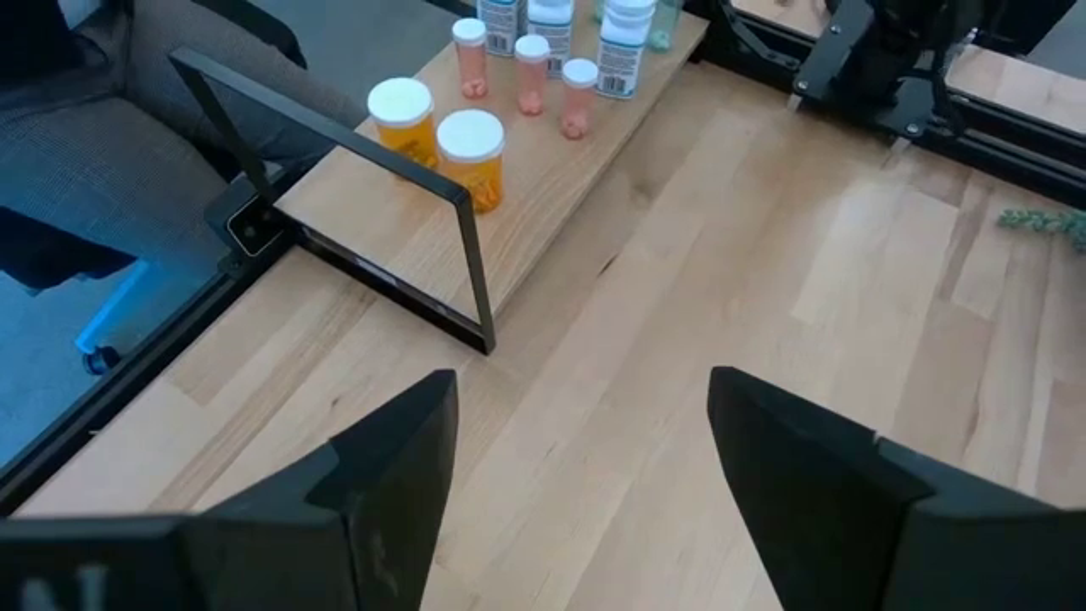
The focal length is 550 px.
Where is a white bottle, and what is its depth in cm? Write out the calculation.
Location: (613, 85)
Edge pixels: (600, 43), (642, 50)
Size in pixels = √((642 - 600)² + (50 - 43)²) = 43 px
Physical size ≈ 3.5 cm
Distance = focal length × physical size / size in pixels = 550 × 3.5 / 43 = 44.8 cm
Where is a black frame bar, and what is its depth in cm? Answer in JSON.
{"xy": [197, 68], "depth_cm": 29.9}
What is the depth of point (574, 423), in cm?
39.1
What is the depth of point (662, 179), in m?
0.508
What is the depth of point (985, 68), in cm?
59.3
